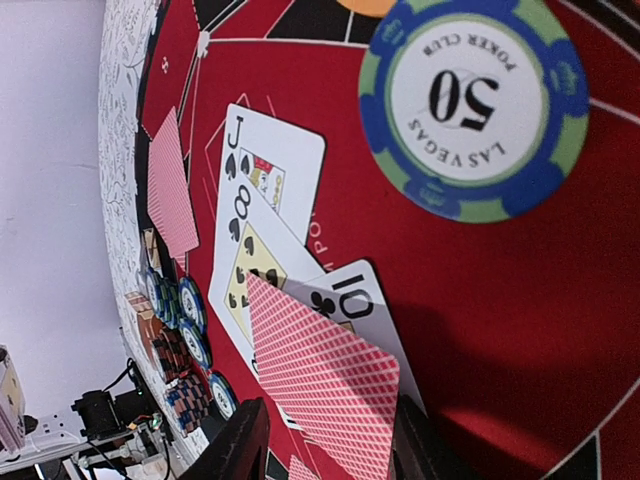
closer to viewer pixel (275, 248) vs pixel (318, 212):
pixel (318, 212)
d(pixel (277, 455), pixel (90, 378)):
76.3 centimeters
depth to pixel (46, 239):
53.0 centimeters
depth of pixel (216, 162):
15.3 centimeters
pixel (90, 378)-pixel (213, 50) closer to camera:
pixel (213, 50)
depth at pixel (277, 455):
16.7 centimeters
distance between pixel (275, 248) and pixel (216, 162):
5.7 centimeters
